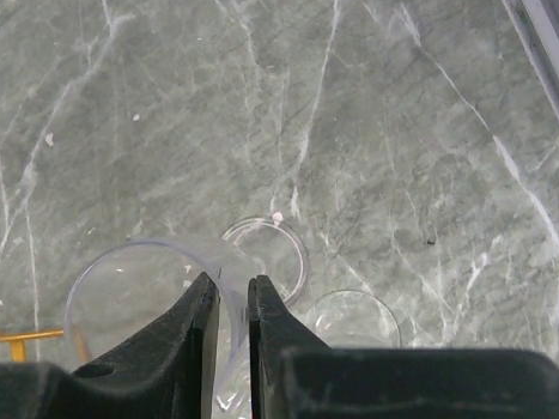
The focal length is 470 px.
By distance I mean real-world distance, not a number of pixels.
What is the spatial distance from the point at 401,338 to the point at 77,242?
0.838 ft

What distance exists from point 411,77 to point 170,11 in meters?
0.184

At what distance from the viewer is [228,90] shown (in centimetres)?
34.7

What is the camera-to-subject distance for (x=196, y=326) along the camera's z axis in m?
0.096

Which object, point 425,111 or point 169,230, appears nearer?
point 425,111

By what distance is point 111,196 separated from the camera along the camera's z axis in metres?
0.360

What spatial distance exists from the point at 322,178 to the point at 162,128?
0.127 metres

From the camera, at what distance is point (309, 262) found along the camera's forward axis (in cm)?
33.7

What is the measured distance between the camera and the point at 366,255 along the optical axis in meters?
0.331

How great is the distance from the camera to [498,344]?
318 millimetres

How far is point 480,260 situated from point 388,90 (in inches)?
5.16

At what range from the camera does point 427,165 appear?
1.071ft

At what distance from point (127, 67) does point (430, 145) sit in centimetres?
23.1

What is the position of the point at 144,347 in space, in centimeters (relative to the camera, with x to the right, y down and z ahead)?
(-2.5, 2.5, 8.4)

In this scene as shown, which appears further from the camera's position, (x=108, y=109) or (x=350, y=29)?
(x=108, y=109)

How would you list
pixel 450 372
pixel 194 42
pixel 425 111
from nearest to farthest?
1. pixel 450 372
2. pixel 425 111
3. pixel 194 42

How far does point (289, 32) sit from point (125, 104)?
0.443 feet

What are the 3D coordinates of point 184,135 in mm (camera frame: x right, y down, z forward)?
(-71, -55, 352)

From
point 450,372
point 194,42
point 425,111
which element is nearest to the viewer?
point 450,372

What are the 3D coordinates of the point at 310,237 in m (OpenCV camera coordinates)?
(0.022, 0.020, 0.337)

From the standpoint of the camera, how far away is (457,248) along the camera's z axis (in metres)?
0.323

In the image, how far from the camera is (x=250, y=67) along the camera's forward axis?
34.5 centimetres

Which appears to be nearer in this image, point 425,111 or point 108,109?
point 425,111
